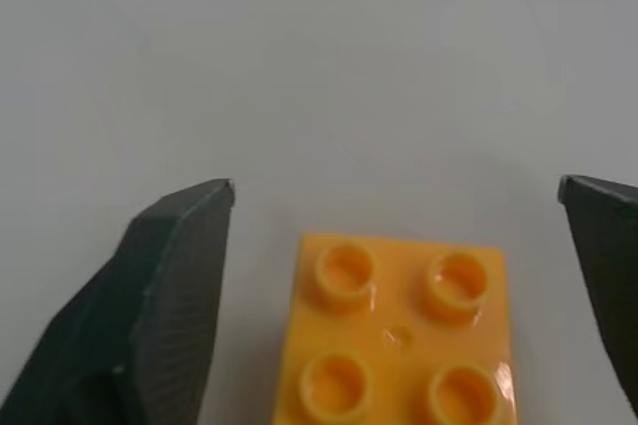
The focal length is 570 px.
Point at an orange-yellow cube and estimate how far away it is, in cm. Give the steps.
Pixel: (396, 358)
Edges: (283, 359), (513, 378)
Size in pixels = √((513 - 283)² + (378 - 359)²) = 231 px
Physical size ≈ 3.3 cm
Distance from the camera = focal length · physical size / size in pixels = 570 · 3.3 / 231 = 8.1 cm
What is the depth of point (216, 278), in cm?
7.9
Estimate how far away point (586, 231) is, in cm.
8.6
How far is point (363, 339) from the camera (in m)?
0.08
